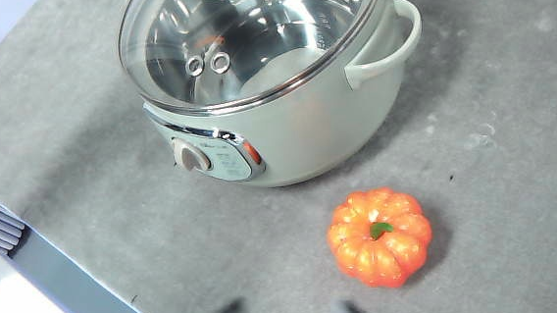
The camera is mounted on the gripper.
Query: Starting at the orange pumpkin at (x=379, y=232) in the picture, which direction, left or right, leads horizontally to the lid at (x=206, y=53)?
Result: left
Query: Viewing this photo upside down, on which side of the lid at (x=206, y=53) does the orange pumpkin at (x=379, y=232) appear: right or left?
Result: left
Query: Reading the picture upward from its lower edge, which comes last, the lid at (x=206, y=53) or the orange pumpkin at (x=379, y=232)?
Result: the lid
